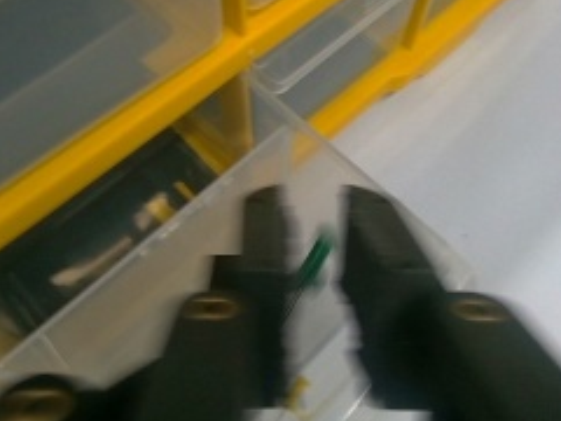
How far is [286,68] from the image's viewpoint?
0.182m

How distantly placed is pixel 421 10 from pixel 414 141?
70mm

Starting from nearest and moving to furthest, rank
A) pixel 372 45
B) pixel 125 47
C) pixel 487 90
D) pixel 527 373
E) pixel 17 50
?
pixel 527 373, pixel 17 50, pixel 125 47, pixel 372 45, pixel 487 90

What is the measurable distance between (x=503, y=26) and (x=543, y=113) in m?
0.069

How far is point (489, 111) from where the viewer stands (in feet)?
0.978

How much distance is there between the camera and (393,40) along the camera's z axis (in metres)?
0.271

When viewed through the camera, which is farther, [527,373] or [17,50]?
[17,50]

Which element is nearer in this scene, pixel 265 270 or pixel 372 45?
pixel 265 270

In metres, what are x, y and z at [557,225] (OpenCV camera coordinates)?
(0.145, 0.008, 0.268)

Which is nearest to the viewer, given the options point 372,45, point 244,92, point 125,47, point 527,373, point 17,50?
point 527,373

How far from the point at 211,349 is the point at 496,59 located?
31.0cm

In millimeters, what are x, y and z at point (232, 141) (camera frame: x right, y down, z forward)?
(-21, -30, 221)

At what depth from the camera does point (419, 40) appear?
11.27 inches

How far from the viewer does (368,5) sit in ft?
0.639

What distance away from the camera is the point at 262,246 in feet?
0.277

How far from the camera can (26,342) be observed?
0.127 m

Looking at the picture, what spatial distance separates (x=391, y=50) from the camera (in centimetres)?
27.7

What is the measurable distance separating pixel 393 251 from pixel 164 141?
0.194 m

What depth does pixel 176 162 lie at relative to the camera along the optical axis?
25.1cm

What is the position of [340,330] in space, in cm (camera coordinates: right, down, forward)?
(2.8, 5.7, 24.2)

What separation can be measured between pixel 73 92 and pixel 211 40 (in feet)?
0.152

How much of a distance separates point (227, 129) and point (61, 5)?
0.110 m

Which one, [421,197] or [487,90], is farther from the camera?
[487,90]
